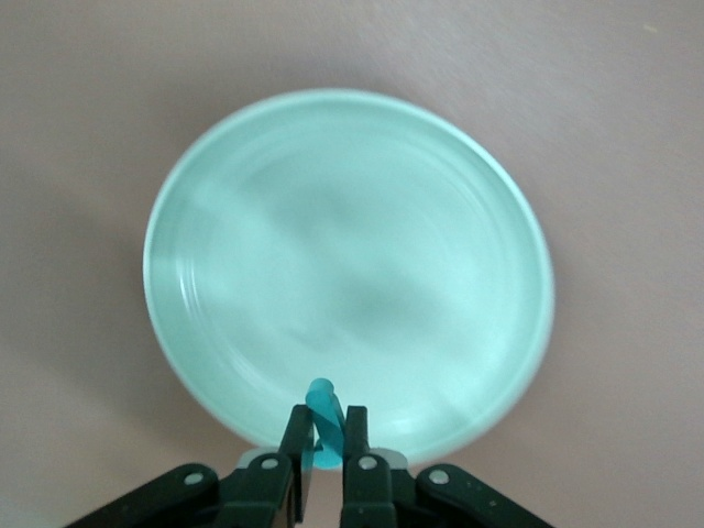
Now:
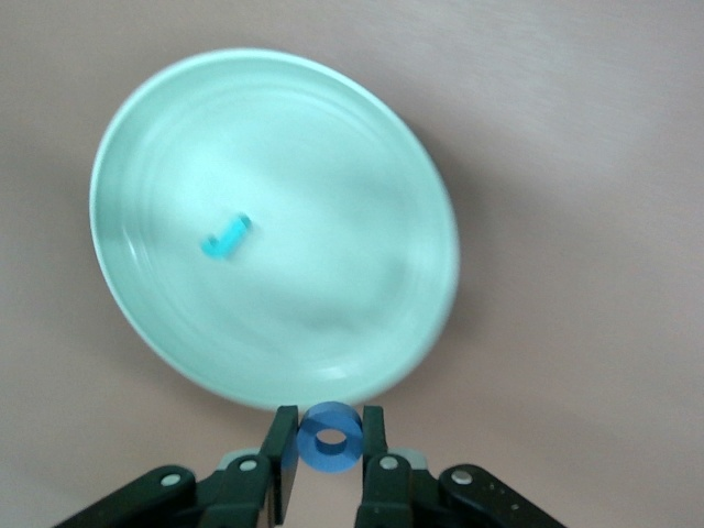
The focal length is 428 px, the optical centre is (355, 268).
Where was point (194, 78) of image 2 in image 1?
[308, 108]
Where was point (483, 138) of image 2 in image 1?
[584, 224]
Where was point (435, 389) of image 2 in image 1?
[468, 454]
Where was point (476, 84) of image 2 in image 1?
[593, 172]
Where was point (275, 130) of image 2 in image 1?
[375, 175]
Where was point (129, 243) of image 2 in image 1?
[180, 262]
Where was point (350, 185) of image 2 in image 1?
[440, 245]
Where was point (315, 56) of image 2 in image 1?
[436, 109]
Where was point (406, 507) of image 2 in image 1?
on the gripper
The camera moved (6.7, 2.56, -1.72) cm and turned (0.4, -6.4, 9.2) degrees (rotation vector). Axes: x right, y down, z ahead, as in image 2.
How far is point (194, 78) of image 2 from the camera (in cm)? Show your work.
In image 1: (308, 108)
Lens distortion: small
Without the rotation = (308, 108) rotated by (-0.4, 6.4, -9.2) degrees = (331, 118)
Parallax in x = 331 - 194 = 137 px
Pixels from centre = 331 - 355 = -24 px
Depth = (focal length * move right - pixels from centre * move ahead) / parallax = (428 * 6.7 - (-24) * (-1.72)) / 137 = (2867.6 - 41.28) / 137 = 2826.32 / 137 = 20.6 cm
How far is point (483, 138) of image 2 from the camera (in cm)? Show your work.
In image 1: (584, 224)
Lens distortion: small
Without the rotation = (584, 224) rotated by (-0.4, 6.4, -9.2) degrees = (638, 182)
Parallax in x = 638 - 483 = 155 px
Pixels from centre = 638 - 355 = 283 px
Depth = (focal length * move right - pixels from centre * move ahead) / parallax = (428 * 6.7 - 283 * (-1.72)) / 155 = (2867.6 - (-486.76)) / 155 = 3354.36 / 155 = 21.6 cm
